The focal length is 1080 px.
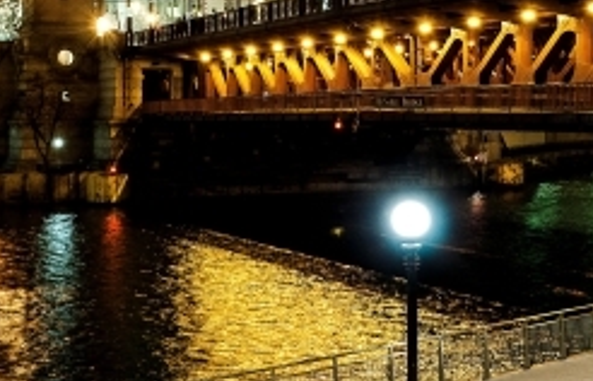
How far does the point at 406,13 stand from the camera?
40.0 meters

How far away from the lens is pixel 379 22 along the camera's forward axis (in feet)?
143

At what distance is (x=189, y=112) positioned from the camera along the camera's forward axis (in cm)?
6668

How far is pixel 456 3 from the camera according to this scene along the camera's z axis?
120ft

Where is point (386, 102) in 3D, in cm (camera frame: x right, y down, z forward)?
(345, -336, 4084)

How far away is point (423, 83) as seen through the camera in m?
45.2

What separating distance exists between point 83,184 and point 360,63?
3214 cm

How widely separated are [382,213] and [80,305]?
3416cm

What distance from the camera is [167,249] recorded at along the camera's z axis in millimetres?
53705

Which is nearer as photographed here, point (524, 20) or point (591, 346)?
point (591, 346)

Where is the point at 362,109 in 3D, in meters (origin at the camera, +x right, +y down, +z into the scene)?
(2.65, -3.23, 42.78)

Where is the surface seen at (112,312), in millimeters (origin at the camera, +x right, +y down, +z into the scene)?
(-6506, 4251, 38833)

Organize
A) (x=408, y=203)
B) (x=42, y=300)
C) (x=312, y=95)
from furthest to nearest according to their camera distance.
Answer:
(x=312, y=95), (x=42, y=300), (x=408, y=203)

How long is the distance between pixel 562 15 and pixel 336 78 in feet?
57.3

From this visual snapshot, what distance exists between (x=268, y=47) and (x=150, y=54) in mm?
22459

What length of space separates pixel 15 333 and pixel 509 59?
24097mm

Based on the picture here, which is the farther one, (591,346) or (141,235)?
(141,235)

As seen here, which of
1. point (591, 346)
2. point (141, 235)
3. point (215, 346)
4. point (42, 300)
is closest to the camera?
point (591, 346)

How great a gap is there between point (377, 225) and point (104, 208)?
18778 mm

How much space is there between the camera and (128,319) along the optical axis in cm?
3770

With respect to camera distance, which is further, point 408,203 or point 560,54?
point 560,54

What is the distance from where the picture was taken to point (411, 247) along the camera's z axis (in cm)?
1520

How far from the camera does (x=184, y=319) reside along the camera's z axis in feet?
124
